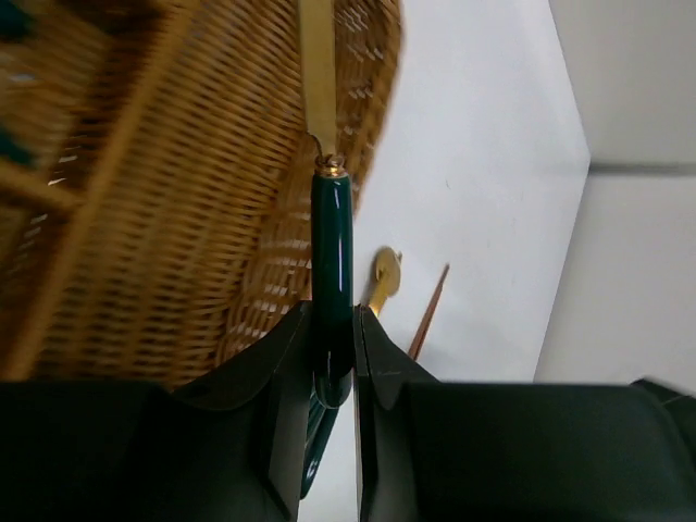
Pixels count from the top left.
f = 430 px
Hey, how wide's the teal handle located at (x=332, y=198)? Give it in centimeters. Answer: 1.1 centimetres
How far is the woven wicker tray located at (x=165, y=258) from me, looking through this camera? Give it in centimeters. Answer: 22.5 centimetres
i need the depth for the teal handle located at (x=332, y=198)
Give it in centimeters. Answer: 11.4 centimetres
